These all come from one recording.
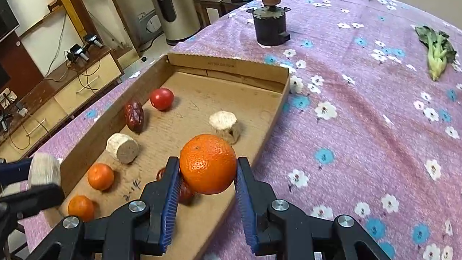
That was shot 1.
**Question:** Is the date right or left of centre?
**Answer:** Left

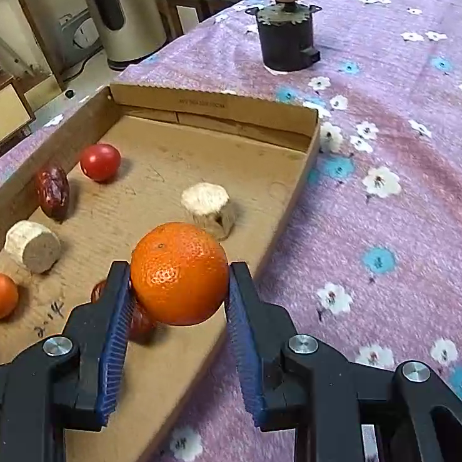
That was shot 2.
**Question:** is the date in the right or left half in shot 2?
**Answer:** Left

